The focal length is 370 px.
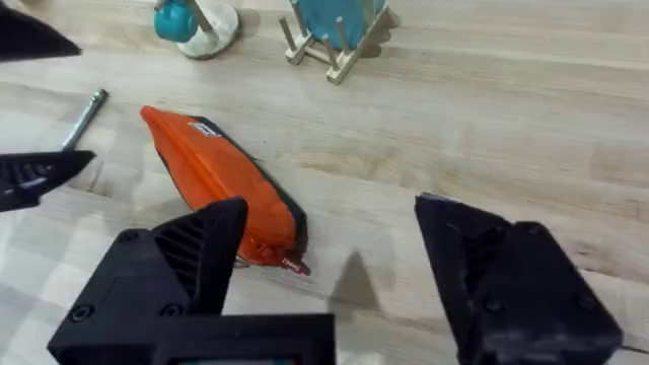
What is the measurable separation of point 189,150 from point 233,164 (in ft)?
0.15

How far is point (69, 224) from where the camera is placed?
1.570 ft

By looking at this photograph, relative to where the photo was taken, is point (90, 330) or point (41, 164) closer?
point (90, 330)

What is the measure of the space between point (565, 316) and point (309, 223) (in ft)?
1.05

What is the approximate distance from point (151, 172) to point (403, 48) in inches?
14.19

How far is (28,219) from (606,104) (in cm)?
71.5

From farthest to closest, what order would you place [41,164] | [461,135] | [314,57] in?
[314,57], [461,135], [41,164]

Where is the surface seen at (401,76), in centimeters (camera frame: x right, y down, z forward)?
(8.8, -12.4, 45.4)

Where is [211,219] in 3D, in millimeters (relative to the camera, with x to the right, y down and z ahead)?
(-52, 19, 163)

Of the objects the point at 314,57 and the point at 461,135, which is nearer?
the point at 461,135

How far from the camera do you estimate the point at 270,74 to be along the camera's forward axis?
49.8cm

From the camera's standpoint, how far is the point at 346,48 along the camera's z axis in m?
0.45

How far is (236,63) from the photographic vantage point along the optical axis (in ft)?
1.70

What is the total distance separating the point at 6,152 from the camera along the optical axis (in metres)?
0.55

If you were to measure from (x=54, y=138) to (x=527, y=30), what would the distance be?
655mm

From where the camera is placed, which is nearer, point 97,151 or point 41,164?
point 41,164

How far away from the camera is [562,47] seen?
424mm

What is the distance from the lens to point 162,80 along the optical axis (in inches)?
21.06

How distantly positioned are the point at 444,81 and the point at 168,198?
365mm

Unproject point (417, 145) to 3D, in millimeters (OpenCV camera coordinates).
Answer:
(99, -36, 418)

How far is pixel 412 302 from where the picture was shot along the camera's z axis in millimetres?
362

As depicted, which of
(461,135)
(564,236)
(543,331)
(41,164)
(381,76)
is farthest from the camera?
(381,76)

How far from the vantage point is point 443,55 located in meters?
0.45
